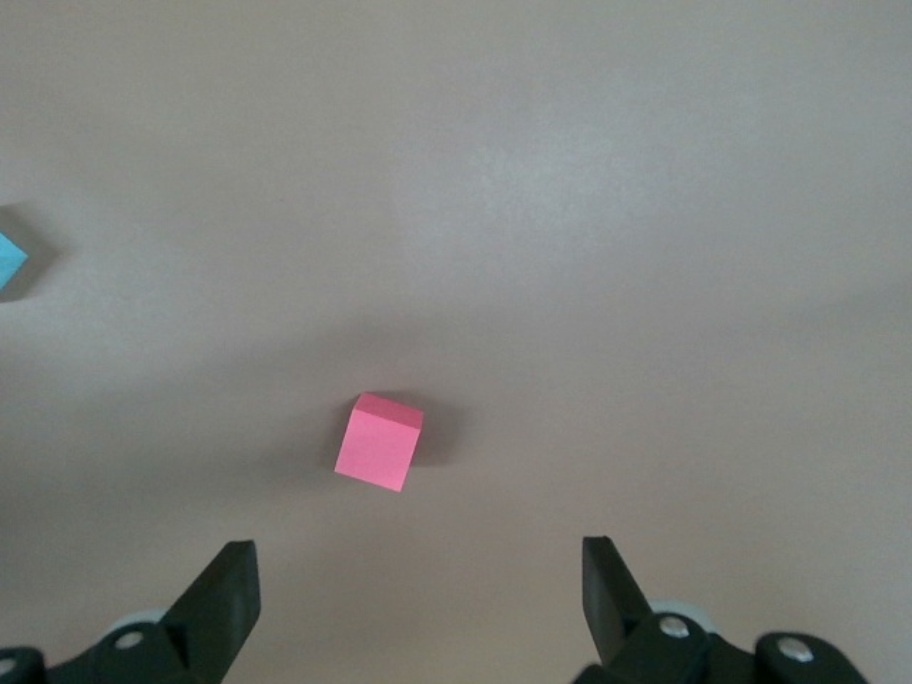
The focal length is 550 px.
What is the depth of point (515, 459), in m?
0.532
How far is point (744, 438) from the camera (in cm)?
53.0
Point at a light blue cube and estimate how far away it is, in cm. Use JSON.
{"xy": [14, 257], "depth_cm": 47.9}
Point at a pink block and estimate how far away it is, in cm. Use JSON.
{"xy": [385, 428], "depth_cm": 45.9}
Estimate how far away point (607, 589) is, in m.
0.123
